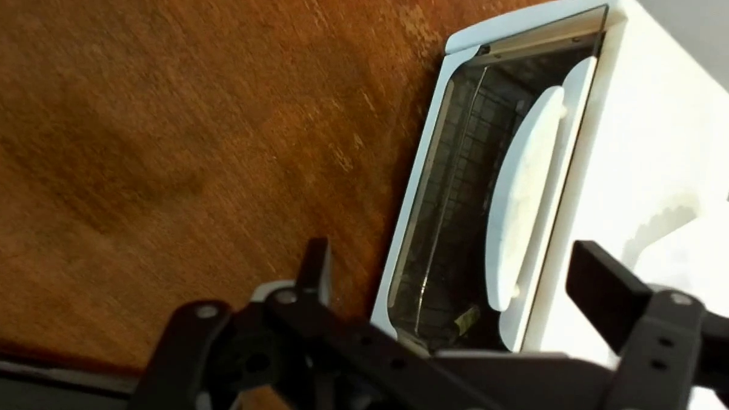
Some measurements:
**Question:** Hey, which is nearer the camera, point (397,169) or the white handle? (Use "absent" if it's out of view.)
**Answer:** The white handle

